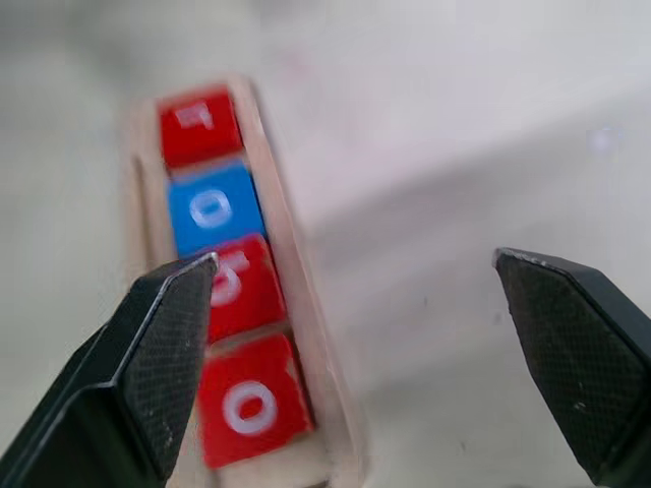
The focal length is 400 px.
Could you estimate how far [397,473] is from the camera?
11.0cm

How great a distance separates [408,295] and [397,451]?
47mm

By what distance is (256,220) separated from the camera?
0.14 meters

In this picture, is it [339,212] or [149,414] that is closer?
[149,414]

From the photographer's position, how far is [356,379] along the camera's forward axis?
0.401 feet

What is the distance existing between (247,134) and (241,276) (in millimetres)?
61

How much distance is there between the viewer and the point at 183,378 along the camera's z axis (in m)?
0.08

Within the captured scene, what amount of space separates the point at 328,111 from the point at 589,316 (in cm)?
12.8

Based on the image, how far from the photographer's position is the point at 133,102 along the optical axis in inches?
6.97

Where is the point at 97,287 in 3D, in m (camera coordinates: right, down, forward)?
(-0.081, 0.016, 0.143)

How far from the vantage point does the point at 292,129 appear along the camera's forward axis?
0.17m

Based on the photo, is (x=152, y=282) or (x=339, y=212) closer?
(x=152, y=282)

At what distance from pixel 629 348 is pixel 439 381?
0.07 metres

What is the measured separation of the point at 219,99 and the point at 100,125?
0.183ft

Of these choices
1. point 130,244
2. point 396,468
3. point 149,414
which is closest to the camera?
point 149,414

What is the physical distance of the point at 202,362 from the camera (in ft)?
0.29

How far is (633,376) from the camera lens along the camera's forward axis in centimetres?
5.9

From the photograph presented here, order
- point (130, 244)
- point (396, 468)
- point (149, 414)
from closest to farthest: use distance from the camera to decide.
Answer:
point (149, 414)
point (396, 468)
point (130, 244)

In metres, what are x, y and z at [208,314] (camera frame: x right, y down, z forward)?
(-0.027, 0.017, 0.094)

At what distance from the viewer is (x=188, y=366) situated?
7.9 centimetres

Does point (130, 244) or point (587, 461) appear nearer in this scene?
point (587, 461)

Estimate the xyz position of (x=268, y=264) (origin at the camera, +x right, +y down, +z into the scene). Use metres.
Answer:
(-0.017, 0.007, 0.131)
